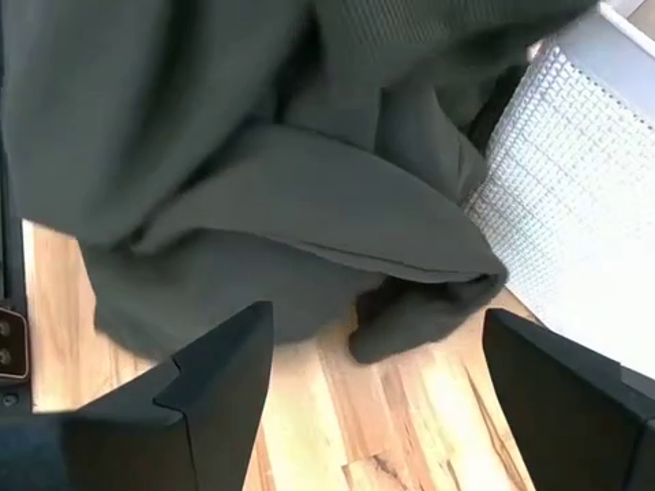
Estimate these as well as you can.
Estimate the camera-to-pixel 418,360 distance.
32cm
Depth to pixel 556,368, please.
8cm
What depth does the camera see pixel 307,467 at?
29cm
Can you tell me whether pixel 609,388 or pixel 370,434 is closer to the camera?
pixel 609,388
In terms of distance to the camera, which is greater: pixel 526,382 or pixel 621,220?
pixel 621,220
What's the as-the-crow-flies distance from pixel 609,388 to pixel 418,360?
27cm
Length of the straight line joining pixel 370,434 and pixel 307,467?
5cm
